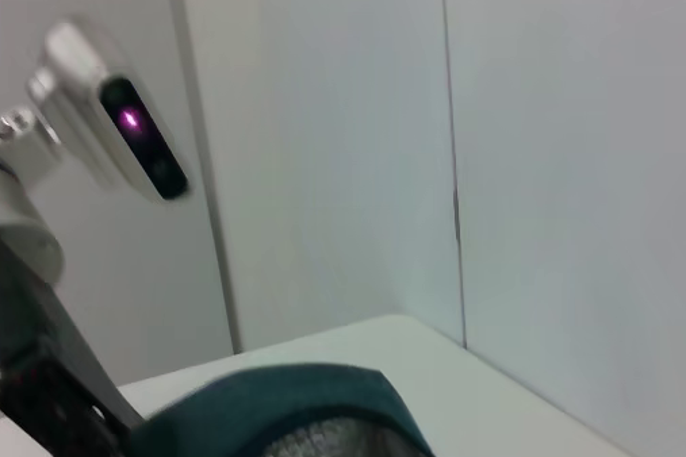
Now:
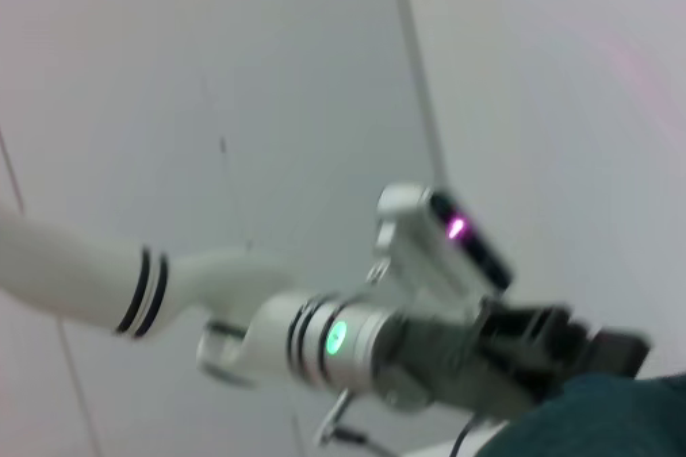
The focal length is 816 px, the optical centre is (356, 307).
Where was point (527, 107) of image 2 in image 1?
[265, 20]
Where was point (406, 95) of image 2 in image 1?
out of view
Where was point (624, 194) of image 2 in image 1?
[351, 143]
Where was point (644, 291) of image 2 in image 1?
[363, 244]
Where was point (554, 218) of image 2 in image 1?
[287, 146]
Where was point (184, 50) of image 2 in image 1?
out of view
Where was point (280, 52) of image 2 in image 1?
out of view
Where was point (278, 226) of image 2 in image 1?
out of view
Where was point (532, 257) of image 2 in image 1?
[266, 179]
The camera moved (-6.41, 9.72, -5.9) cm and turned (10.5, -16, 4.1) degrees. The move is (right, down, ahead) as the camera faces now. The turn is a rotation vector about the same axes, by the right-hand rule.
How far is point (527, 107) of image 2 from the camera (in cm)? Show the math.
Same point in image 1: (265, 20)
Lens distortion: small
Corrected for the turn = (265, 20) rotated by (-10.5, 16, -4.1) degrees = (480, 178)
Shift in y = 178 - 107 = 71 px
Pixels from centre = 178 - 307 = -129 px
Depth = (focal length * move down - pixels from centre * move ahead) / shift = (816 * 9.72 - (-129) * (-5.9)) / 71 = (7931.52 - 761.1) / 71 = 7170.42 / 71 = 101.0 cm
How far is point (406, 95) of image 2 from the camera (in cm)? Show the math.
Same point in image 1: out of view, so can't triangulate
Estimated depth ≈ 141.7 cm
